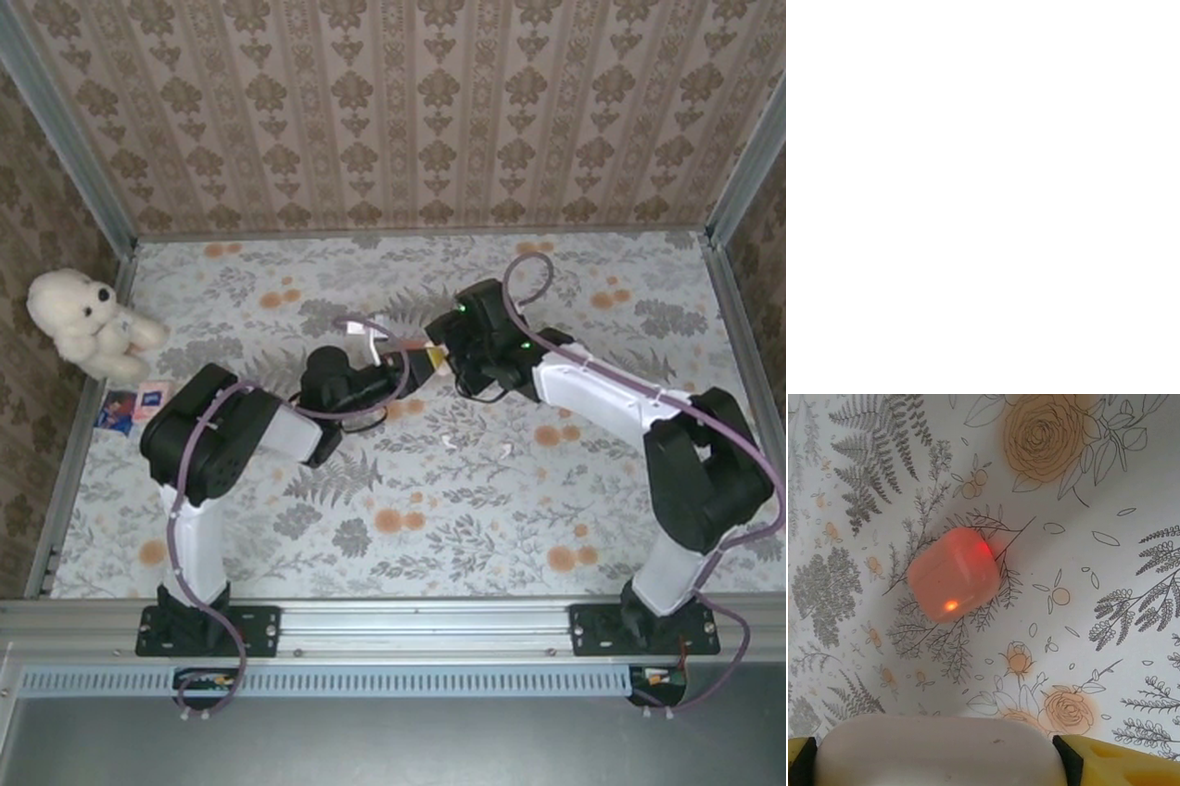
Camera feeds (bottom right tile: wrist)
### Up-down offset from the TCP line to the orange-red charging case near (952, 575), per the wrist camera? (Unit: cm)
Shift 0.8 cm up to line up.

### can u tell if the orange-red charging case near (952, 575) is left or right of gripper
That's right.

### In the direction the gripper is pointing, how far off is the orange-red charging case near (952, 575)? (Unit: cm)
Approx. 11.9 cm.

